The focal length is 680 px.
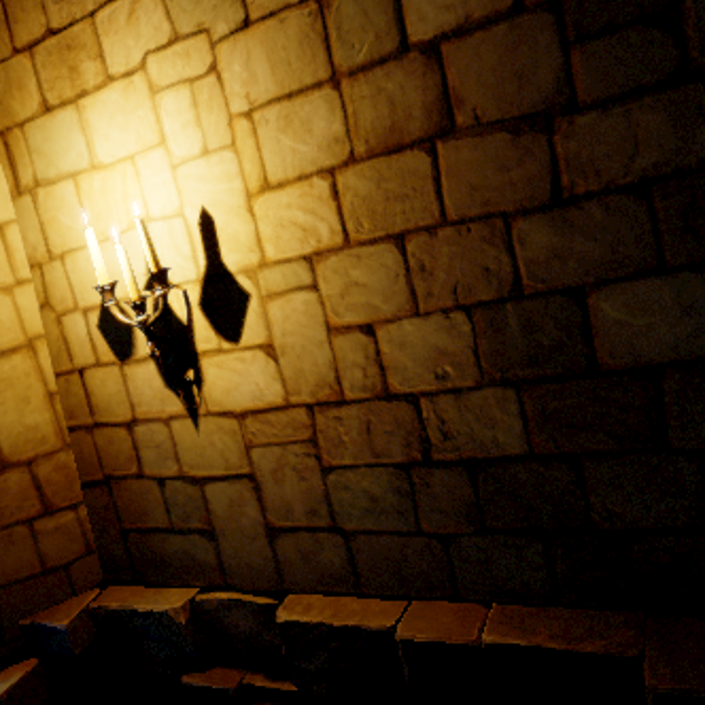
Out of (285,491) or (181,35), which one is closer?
(181,35)

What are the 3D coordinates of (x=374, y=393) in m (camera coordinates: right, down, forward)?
(0.09, 0.18, 3.02)

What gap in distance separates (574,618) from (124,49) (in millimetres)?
3177

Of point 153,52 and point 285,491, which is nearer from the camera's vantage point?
point 153,52

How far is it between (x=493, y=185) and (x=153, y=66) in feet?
5.44

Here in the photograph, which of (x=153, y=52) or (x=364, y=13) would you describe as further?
(x=153, y=52)

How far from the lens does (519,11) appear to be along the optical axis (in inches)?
94.8

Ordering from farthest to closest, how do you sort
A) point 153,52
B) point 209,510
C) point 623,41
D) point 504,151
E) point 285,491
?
point 209,510, point 285,491, point 153,52, point 504,151, point 623,41

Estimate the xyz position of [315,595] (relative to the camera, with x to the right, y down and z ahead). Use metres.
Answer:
(-0.19, 1.21, 3.44)

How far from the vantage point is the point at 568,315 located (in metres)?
2.61

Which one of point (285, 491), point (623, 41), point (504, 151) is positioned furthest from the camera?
point (285, 491)

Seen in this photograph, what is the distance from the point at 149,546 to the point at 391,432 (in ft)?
5.68

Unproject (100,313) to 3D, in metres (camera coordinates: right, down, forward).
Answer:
(-1.35, -0.21, 3.54)

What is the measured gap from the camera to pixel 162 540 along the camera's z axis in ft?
12.4

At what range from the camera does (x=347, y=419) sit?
312cm

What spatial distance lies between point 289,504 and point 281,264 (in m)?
1.20

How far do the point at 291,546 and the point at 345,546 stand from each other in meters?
0.30

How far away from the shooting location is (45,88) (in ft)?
10.8

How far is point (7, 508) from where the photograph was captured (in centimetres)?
380

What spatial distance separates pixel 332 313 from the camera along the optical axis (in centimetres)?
300

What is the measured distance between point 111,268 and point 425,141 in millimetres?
1767

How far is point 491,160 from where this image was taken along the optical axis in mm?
2570

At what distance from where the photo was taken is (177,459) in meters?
3.59
